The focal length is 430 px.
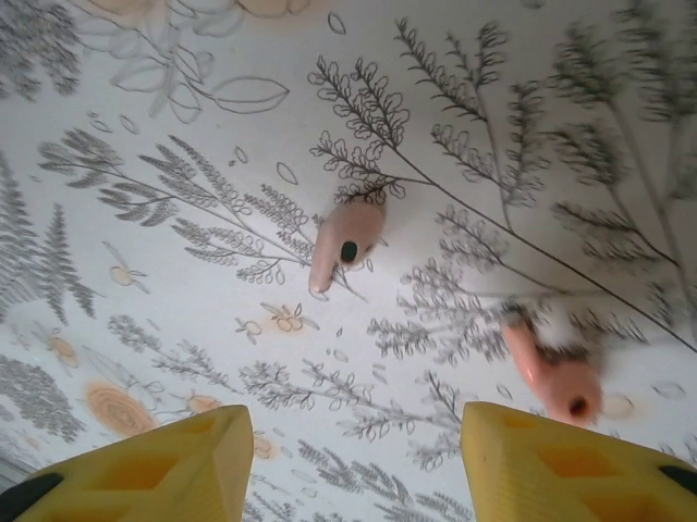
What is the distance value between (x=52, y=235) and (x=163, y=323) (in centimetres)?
5.0

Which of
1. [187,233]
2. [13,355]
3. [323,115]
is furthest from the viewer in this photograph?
[13,355]

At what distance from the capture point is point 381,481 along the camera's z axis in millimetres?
164

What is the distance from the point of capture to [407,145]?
0.316ft

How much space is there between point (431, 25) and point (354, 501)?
0.575 ft

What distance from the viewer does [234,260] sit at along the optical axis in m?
0.130

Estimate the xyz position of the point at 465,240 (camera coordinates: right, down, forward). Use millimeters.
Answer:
(28, -5, 104)

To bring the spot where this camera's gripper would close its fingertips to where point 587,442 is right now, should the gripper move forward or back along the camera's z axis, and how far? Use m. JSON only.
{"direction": "back", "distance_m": 0.023}

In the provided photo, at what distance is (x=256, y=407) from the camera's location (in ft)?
0.539

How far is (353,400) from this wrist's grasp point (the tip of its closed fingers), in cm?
5.3

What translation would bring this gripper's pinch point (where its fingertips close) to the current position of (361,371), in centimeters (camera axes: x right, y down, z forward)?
(0.2, 0.0, 4.4)

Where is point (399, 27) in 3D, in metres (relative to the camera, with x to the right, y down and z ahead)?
(0.010, -0.047, 0.085)

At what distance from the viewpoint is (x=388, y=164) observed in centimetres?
10.0

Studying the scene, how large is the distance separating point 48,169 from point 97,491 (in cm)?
11.5

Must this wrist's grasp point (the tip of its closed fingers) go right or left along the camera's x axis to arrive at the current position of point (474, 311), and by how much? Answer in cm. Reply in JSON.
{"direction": "right", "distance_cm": 3.1}

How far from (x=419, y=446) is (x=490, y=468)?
0.250ft

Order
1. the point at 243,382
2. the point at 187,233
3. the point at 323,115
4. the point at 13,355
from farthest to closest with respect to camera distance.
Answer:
1. the point at 13,355
2. the point at 243,382
3. the point at 187,233
4. the point at 323,115

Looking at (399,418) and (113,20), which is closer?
(113,20)

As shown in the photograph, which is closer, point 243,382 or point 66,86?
point 66,86

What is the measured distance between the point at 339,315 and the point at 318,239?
2.8 centimetres

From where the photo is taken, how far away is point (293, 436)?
0.547 ft

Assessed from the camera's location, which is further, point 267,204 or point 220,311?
point 220,311

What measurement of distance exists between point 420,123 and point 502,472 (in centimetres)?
7.0

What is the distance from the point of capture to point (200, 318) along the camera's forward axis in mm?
148

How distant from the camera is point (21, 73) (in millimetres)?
119

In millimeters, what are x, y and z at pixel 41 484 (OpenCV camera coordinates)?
(-45, 32, 61)

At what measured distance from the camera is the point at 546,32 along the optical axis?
0.256ft
